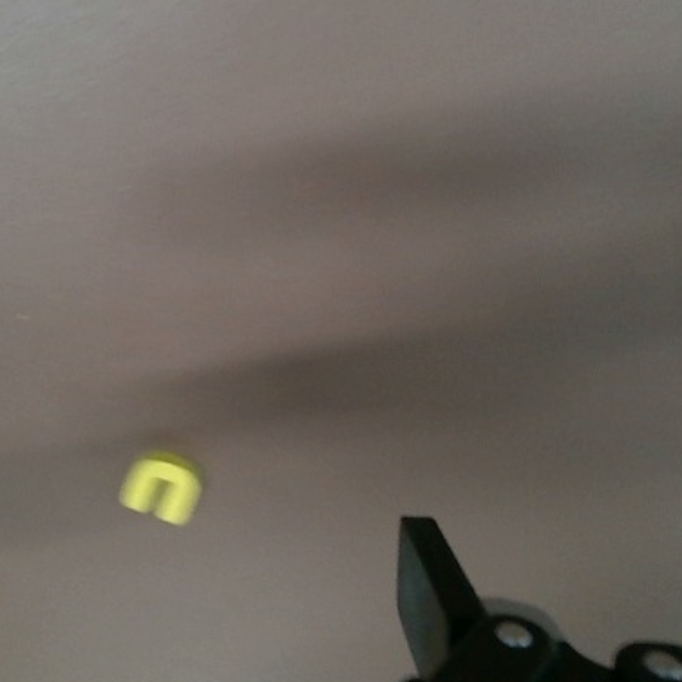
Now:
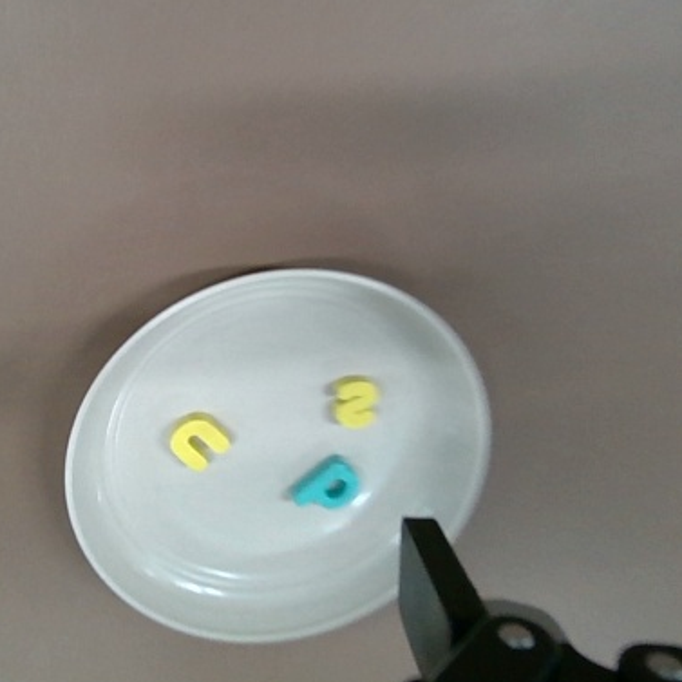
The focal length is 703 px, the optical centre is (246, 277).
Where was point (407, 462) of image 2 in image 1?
out of view
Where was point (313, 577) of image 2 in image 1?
out of view
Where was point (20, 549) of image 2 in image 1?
[678, 394]
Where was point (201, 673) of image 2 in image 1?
out of view
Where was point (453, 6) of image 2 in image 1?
out of view
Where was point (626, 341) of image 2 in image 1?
out of view
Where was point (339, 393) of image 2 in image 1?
out of view
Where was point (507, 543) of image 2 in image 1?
out of view
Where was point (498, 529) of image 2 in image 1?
out of view
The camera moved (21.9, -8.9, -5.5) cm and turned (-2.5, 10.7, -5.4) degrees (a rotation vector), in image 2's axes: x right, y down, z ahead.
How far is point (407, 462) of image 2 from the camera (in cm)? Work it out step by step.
Same point in image 1: out of view, so can't triangulate
Depth ≈ 35.3 cm
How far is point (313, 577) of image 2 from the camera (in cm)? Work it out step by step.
Same point in image 1: out of view, so can't triangulate
Depth ≈ 36.5 cm
